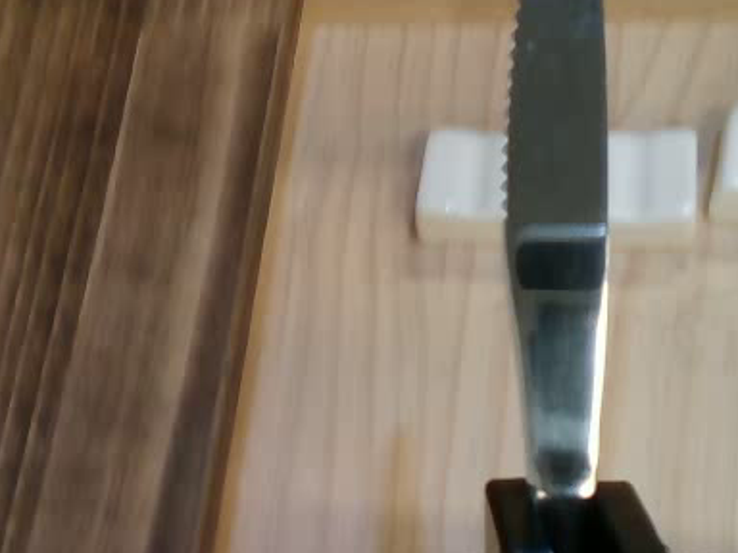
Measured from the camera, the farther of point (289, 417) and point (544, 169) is point (289, 417).
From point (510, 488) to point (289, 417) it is 276 mm.
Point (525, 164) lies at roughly 161 mm from the camera.
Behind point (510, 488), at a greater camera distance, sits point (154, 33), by 218 mm.
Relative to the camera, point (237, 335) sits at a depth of 342 mm.
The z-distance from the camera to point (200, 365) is 337 mm.
